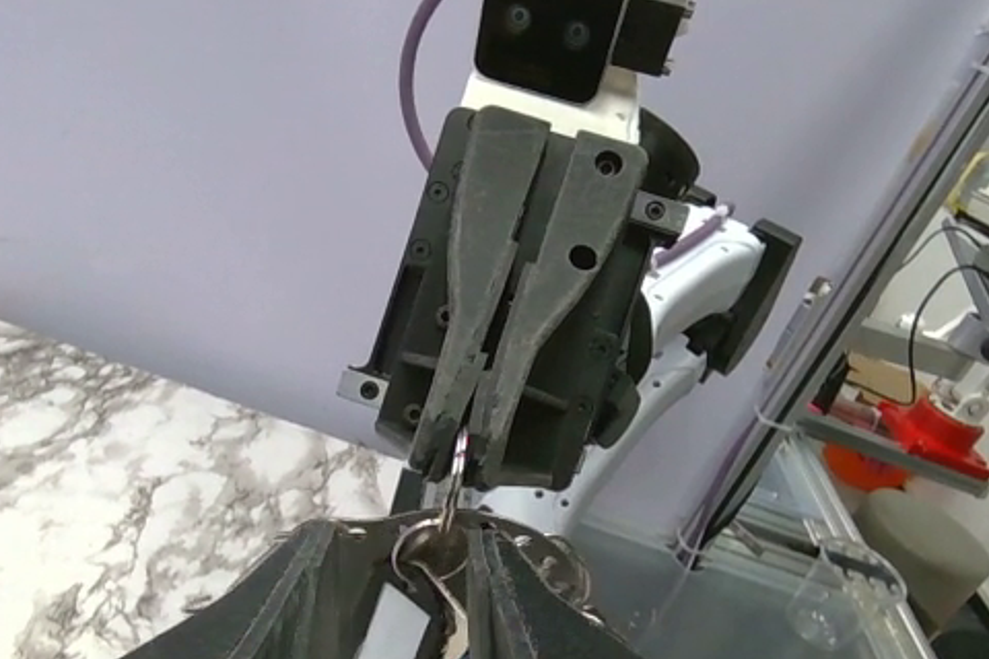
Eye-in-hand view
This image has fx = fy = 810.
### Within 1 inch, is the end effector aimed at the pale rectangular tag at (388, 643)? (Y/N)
N.

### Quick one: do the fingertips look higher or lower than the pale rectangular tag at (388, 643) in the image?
Higher.

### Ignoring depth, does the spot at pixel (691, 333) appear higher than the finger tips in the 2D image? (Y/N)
Y.

